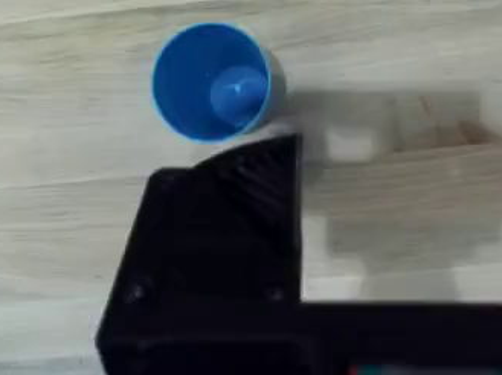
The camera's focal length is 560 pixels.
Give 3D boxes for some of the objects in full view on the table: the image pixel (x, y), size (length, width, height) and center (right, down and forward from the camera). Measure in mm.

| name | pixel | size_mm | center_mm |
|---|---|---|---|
| blue plastic cup | [212, 81] | [74, 64, 96] | [-22, -72, 402] |

